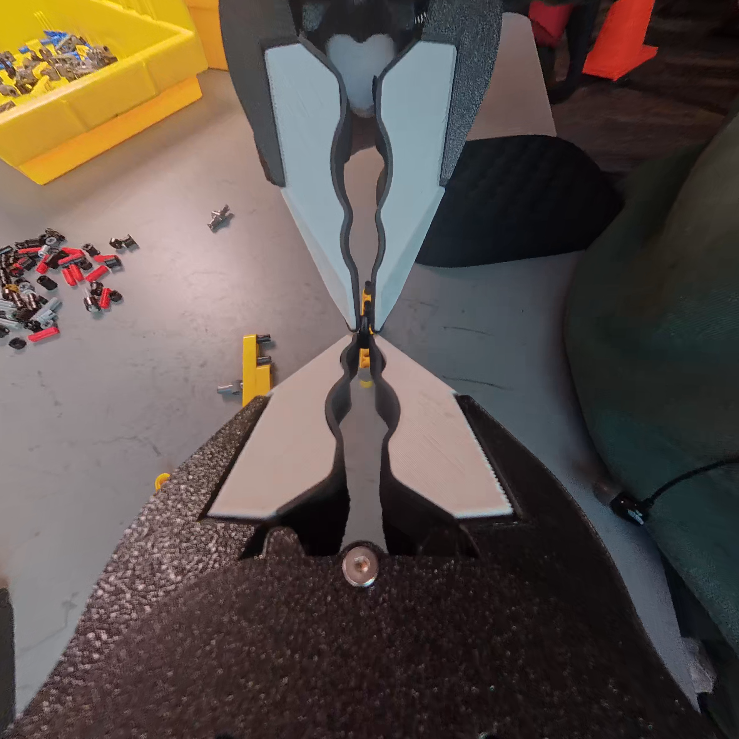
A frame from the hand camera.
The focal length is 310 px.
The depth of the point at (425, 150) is 4 in.
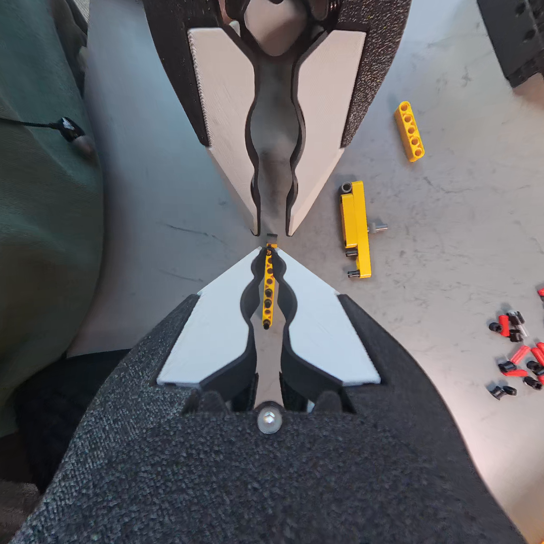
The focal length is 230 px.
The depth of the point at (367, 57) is 4 in.
